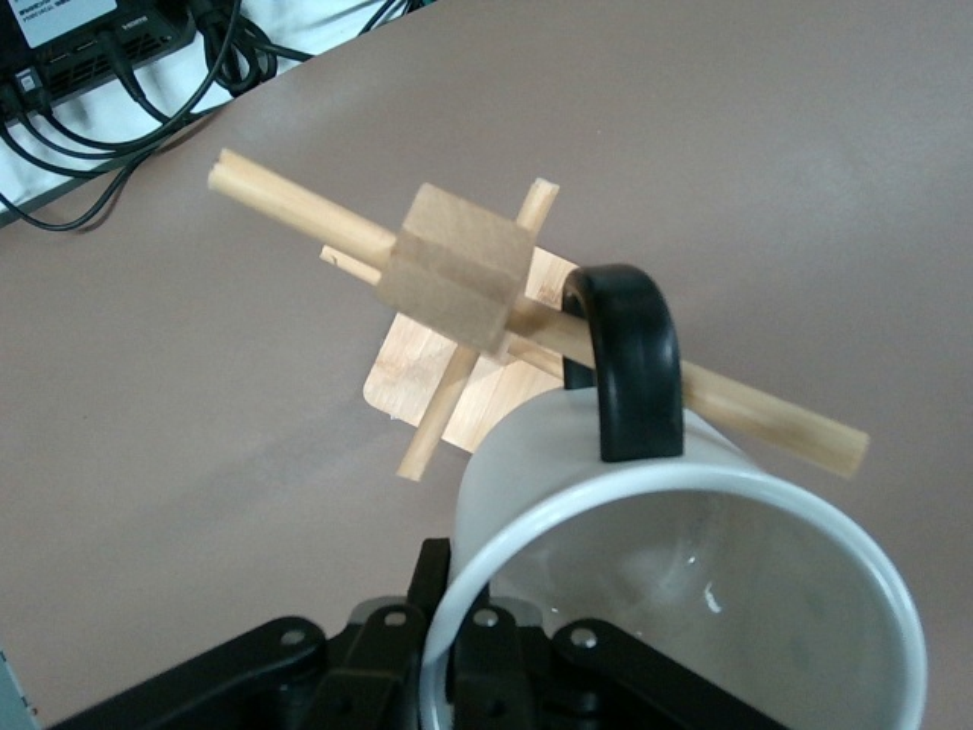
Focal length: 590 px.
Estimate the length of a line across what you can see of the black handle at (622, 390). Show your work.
Physical size ≈ 4.3 cm
Edges: (616, 264), (626, 460)
Apparent size = sqrt((626 - 616)^2 + (460 - 264)^2) = 196 px
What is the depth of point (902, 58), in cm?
44.4
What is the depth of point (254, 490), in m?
0.463
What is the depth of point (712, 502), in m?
0.192
